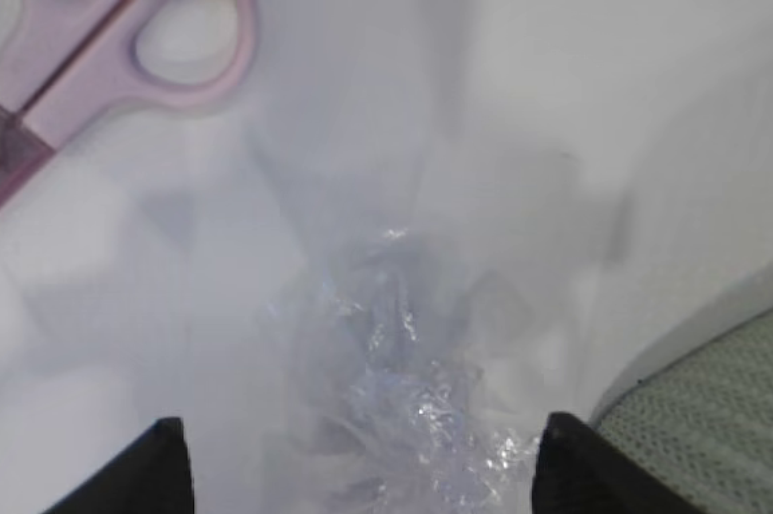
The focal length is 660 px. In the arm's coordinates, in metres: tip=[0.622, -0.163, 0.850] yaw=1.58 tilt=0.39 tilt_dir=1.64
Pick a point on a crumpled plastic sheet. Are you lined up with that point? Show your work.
Crumpled plastic sheet: pixel (398, 400)
Where the gripper would land: (274, 315)
Error right in the picture: about 0.035 m
Error up in the picture: about -0.032 m
Picture right, in the arm's axes = (cos(yaw), sin(yaw)) = (cos(1.58), sin(1.58)) = (-0.009, 1.000)
Picture up, in the arm's axes = (-sin(yaw), cos(yaw)) = (-1.000, -0.009)
Move = error right * picture right + error up * picture up = 0.035 * (-0.009, 1.000) + (-0.032) * (-1.000, -0.009) = (0.032, 0.035) m
Target = tip + move = (0.622, -0.163) + (0.032, 0.035) = (0.654, -0.128) m
Distance to move = sqrt(0.032^2 + 0.035^2) = 0.047 m
Lined up (within 0.02 m)? 0.047 >= 0.02, so no
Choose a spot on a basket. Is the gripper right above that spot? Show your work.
Basket: pixel (716, 441)
Where the gripper would land: (274, 315)
Error right in the picture: about 0.108 m
Error up in the picture: about -0.036 m
Picture right, in the arm's axes = (cos(yaw), sin(yaw)) = (cos(1.58), sin(1.58)) = (-0.009, 1.000)
Picture up, in the arm's axes = (-sin(yaw), cos(yaw)) = (-1.000, -0.009)
Move = error right * picture right + error up * picture up = 0.108 * (-0.009, 1.000) + (-0.036) * (-1.000, -0.009) = (0.035, 0.108) m
Target = tip + move = (0.622, -0.163) + (0.035, 0.108) = (0.657, -0.055) m
Distance to move = sqrt(0.035^2 + 0.108^2) = 0.114 m
Lined up (within 0.02 m)? 0.114 >= 0.02, so no
